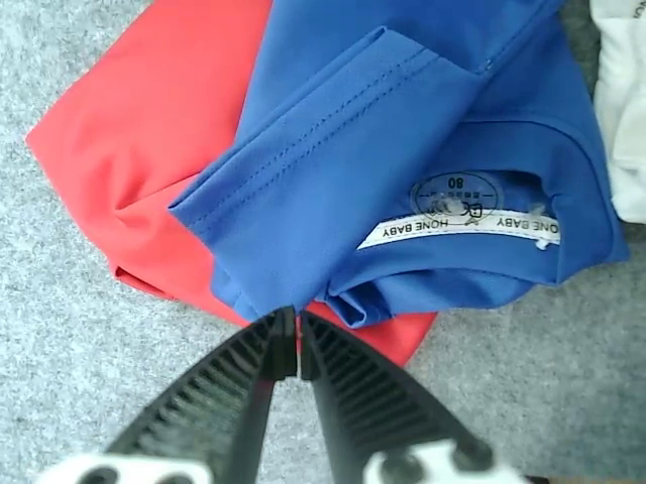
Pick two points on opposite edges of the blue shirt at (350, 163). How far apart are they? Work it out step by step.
Physical size ~ 14.9 cm
Endpoints: (213, 163), (604, 163)
Size in pixels = 604 - 213 = 391 px
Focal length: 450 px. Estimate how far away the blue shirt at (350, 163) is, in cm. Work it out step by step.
Depth = focal length * physical size / size in pixels = 450 * 14.9 / 391 = 17.1 cm
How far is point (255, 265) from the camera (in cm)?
17.9
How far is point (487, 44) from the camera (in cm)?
17.1
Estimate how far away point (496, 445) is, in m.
0.212
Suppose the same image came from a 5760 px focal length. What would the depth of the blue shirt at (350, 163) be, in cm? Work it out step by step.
Depth = focal length * physical size / size in pixels = 5760 * 14.9 / 391 = 219.5 cm
